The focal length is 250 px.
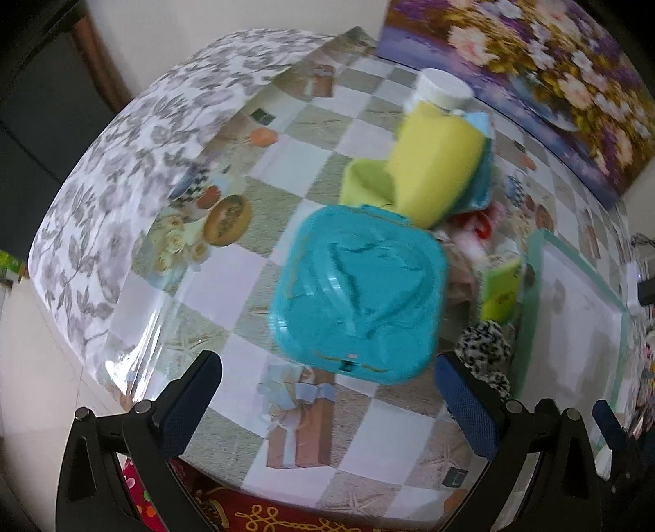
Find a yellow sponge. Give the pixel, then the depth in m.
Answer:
(438, 164), 0.115 m

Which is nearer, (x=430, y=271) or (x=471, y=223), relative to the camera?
(x=430, y=271)

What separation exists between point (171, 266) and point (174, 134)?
194mm

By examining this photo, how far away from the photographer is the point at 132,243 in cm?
20.3

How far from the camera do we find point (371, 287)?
109 mm

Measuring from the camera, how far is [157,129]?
0.25 metres

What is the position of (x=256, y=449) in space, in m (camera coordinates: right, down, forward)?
(-0.055, 0.133, 0.160)

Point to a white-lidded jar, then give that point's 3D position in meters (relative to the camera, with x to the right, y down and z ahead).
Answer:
(446, 88), at (0.097, -0.155, 0.140)

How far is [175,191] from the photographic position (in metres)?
0.20

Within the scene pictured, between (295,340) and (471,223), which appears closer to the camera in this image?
(295,340)

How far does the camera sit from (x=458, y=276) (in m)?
0.15

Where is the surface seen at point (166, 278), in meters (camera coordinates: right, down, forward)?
(-0.142, -0.003, 0.191)

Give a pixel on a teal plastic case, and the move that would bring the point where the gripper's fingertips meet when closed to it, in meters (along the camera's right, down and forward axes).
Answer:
(360, 295), offset (0.015, -0.029, -0.022)

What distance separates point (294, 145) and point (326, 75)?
0.16m

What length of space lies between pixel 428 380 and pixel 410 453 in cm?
6.5

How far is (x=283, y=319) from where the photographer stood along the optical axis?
4.27 inches

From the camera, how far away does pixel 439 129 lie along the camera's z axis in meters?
0.11

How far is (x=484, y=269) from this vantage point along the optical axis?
156 mm

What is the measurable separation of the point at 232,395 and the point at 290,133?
262mm

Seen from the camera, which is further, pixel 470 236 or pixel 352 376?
pixel 470 236
